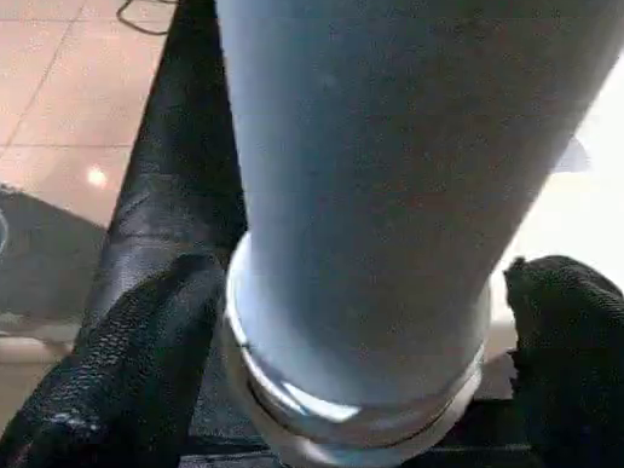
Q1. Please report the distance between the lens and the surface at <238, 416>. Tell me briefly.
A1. About 14.6 centimetres.

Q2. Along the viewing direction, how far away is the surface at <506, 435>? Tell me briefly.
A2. 14.3 centimetres.

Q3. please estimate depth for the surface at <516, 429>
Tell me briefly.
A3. Its depth is about 14.4 centimetres.

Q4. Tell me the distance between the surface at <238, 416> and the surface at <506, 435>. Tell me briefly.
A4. approx 8.2 centimetres

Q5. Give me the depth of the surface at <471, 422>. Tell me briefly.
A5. I'd say 14.6 centimetres.

